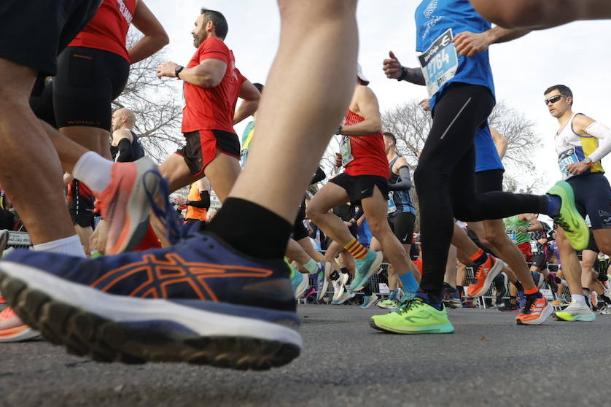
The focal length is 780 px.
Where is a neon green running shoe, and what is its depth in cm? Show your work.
Pixel: (413, 319)
Edges: (370, 320), (448, 319)
Span in pixels = sqrt((448 - 370)^2 + (320 - 319)^2) = 78 px
Actual span ≈ 27.6 cm
Distance from the camera = focal length * actual span / span in pixels = 780 * 27.6 / 78 = 276.0 cm
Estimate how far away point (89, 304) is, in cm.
113.9
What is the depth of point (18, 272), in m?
1.146
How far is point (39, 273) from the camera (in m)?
1.146
